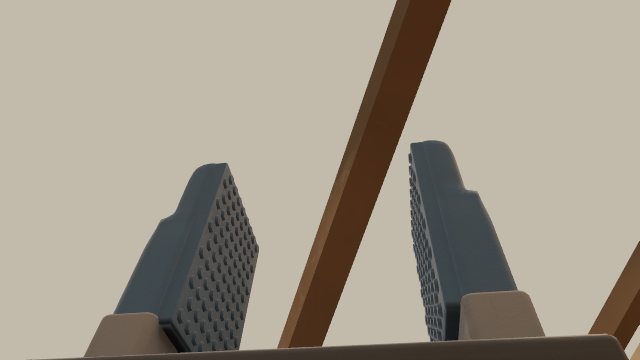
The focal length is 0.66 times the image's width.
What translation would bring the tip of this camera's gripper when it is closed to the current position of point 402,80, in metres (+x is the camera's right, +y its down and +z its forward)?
(0.200, -0.250, 0.916)

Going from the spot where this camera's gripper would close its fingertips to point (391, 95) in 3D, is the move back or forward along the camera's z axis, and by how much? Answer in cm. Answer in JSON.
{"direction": "forward", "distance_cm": 92.1}

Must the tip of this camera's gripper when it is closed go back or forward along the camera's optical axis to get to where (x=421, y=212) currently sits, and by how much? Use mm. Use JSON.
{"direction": "back", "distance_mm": 30}

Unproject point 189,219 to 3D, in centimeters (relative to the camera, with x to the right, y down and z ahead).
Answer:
(-3.2, 1.0, 10.4)

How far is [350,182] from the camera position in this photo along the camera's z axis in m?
1.102

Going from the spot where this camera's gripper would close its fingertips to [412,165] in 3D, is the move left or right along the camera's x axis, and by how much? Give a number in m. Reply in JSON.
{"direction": "right", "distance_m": 0.023}

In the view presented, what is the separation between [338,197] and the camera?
3.690 feet

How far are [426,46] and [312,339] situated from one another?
855 mm

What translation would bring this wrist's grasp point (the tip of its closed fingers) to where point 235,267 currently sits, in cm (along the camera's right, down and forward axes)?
(-2.6, 1.8, -1.1)

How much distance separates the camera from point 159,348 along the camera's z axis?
0.083 m

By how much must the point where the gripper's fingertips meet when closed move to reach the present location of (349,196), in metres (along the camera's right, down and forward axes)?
(0.075, 0.036, 0.983)

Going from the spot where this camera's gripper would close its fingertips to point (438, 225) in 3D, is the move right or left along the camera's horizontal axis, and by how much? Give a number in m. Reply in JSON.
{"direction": "right", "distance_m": 0.023}

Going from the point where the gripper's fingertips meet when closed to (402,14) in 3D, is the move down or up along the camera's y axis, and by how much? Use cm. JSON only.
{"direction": "up", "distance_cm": 39.7}

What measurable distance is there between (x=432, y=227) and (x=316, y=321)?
119.5cm

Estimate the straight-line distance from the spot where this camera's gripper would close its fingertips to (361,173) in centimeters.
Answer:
97.6

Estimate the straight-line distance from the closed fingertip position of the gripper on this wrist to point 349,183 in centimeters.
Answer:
97.4

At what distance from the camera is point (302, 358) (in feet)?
0.212

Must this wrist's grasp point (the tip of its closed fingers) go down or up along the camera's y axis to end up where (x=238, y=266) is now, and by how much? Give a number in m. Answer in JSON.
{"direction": "down", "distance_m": 0.018}

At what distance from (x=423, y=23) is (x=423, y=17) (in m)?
0.013

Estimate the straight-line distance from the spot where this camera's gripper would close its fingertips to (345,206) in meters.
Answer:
0.994
